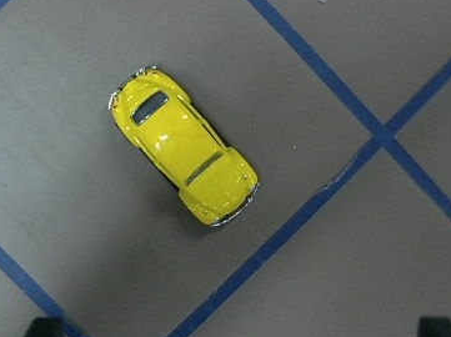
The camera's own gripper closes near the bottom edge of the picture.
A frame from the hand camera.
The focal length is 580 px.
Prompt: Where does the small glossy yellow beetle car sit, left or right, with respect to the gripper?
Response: left

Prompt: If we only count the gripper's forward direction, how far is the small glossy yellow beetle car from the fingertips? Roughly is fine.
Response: 20 cm

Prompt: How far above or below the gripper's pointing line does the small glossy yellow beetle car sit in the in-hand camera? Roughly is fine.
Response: up 4 cm

